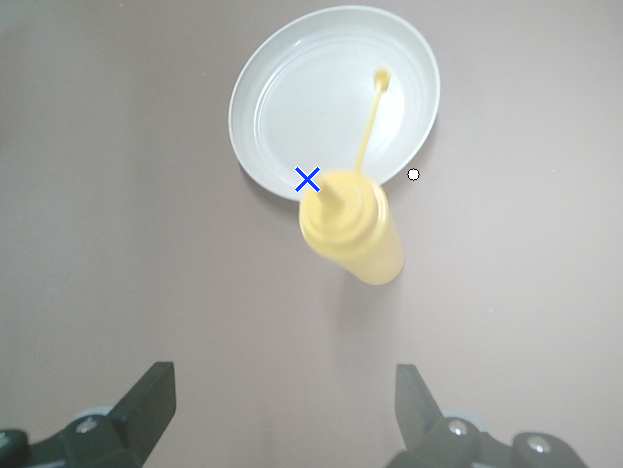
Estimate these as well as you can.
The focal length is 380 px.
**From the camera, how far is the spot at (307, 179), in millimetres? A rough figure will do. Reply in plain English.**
Around 353 millimeters.

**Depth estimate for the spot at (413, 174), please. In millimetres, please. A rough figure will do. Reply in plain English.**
Close to 334 millimeters.

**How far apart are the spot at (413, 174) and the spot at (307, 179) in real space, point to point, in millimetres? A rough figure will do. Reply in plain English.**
Roughly 96 millimeters.

